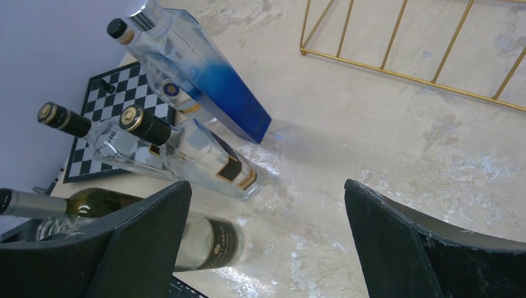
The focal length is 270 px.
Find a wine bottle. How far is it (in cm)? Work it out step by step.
Location: (119, 149)
Edge pixels: (103, 162), (117, 120)
Apparent size = sqrt((117 - 103)^2 + (162 - 120)^2) = 44 px
Actual size ≈ 6.4 cm
Distance from the camera = focal length * actual size / apparent size = 270 * 6.4 / 44 = 39.3 cm
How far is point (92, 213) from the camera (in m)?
0.350
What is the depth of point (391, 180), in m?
0.417
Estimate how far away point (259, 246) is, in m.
0.456
